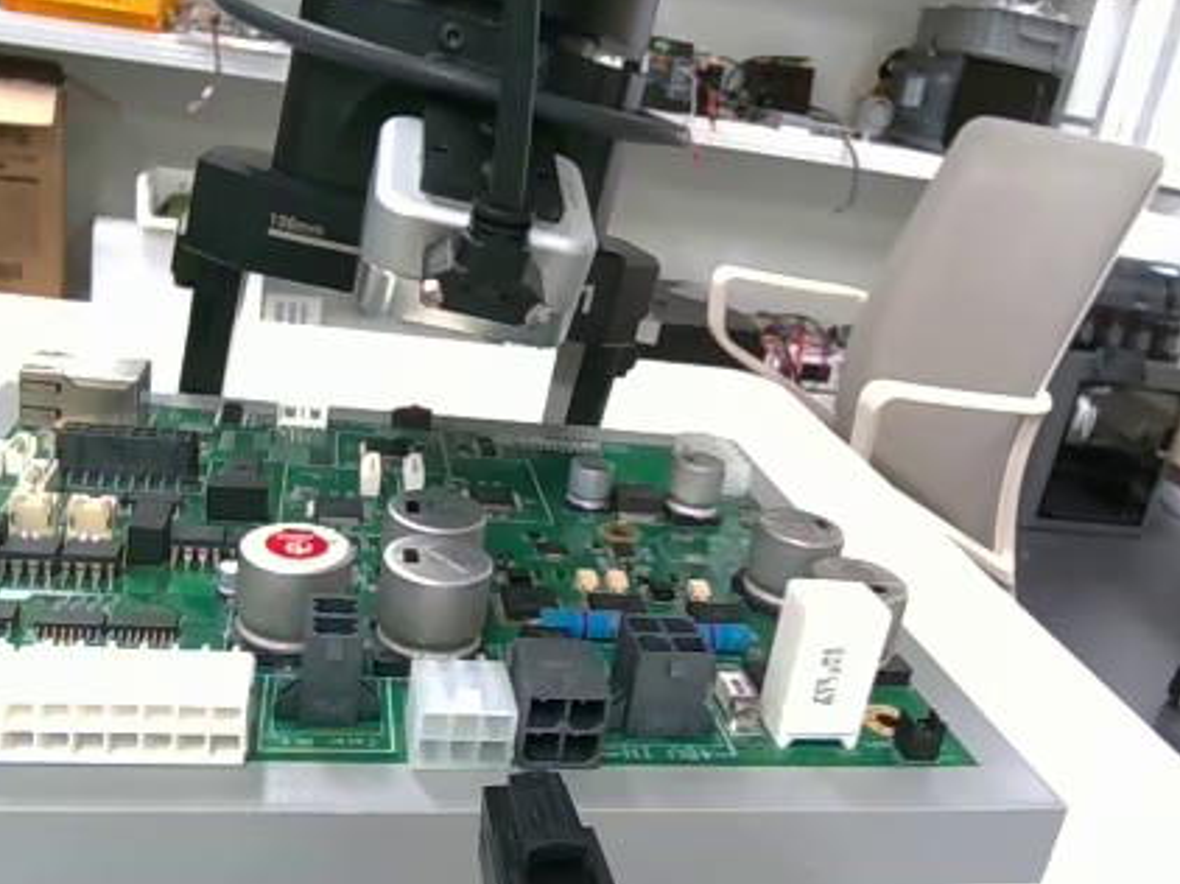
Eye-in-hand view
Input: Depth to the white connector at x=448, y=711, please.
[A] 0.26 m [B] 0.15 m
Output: B
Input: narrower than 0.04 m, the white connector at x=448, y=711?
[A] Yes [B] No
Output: A
